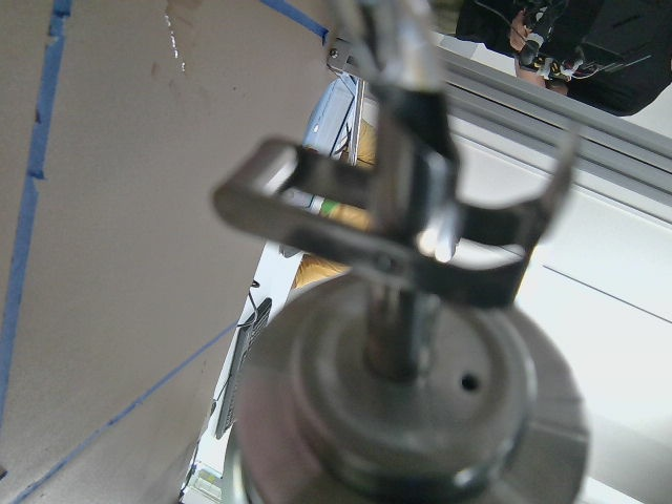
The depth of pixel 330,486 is 12.0 centimeters.
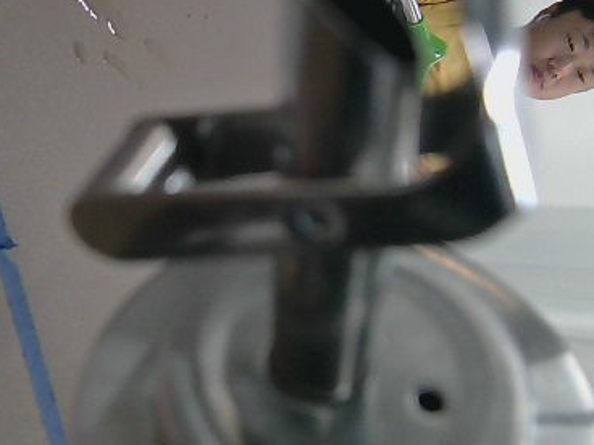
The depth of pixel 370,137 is 11.2 centimeters.
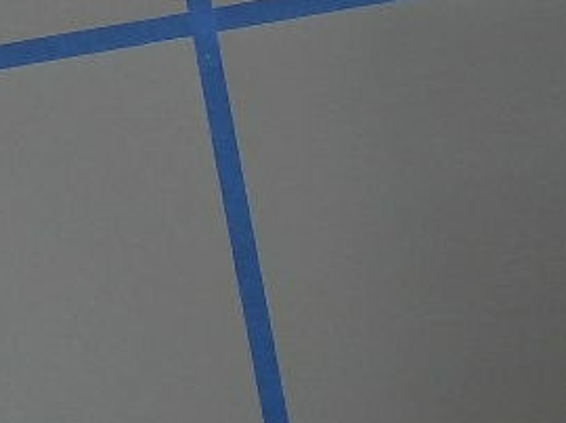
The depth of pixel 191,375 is 39.3 centimeters.
